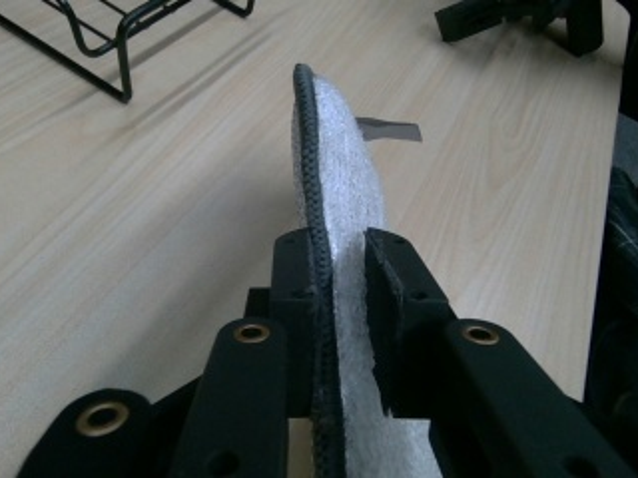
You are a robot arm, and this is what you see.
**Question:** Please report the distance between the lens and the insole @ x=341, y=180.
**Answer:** About 0.124m

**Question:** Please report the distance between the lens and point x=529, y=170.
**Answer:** About 0.269m

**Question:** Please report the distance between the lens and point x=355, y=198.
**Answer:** About 0.127m

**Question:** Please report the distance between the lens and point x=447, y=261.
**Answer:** About 0.214m

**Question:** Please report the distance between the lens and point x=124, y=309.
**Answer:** About 0.157m

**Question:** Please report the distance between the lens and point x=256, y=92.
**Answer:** About 0.235m

